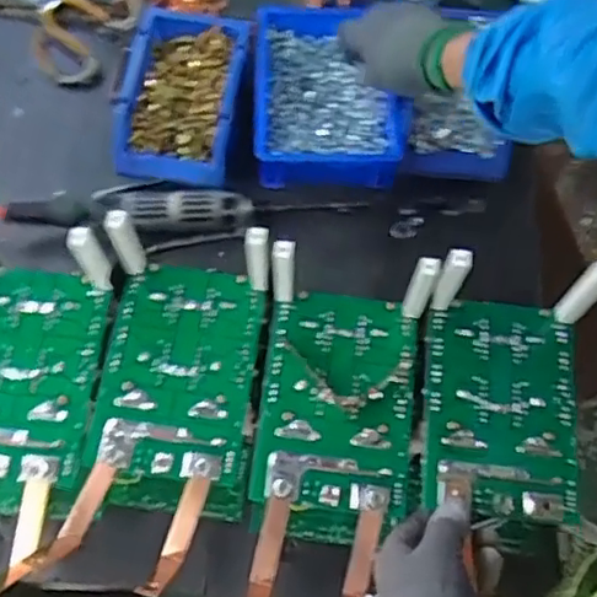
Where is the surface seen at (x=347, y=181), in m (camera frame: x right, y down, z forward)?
(0.049, -0.120, 0.742)

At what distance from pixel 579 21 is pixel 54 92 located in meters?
0.559

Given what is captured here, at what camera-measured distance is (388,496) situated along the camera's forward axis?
52.4cm

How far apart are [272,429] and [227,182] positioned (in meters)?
0.280

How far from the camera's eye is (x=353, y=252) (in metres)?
0.752

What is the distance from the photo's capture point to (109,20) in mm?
811

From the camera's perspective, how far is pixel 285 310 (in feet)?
1.896

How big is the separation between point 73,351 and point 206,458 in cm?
13.3

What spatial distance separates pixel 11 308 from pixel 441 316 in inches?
13.27

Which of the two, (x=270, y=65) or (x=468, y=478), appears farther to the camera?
(x=270, y=65)

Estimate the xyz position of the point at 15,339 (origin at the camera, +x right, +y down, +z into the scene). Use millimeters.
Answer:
(-218, 31, 565)

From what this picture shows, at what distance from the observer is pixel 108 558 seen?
23.93 inches

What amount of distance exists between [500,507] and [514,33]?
1.110ft

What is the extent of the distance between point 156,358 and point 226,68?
1.112 feet

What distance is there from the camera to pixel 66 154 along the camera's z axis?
76.5cm

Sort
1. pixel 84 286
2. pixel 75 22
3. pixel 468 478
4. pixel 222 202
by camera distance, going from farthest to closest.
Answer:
pixel 75 22
pixel 222 202
pixel 84 286
pixel 468 478

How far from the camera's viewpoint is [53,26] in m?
0.810

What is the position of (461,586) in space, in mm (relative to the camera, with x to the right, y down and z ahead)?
(99, 175, 451)

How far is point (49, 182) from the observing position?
0.778m

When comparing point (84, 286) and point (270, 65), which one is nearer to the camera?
point (84, 286)

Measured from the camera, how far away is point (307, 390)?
0.555 metres

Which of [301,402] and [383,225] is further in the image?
[383,225]

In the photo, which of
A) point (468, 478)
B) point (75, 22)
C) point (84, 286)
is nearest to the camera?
point (468, 478)
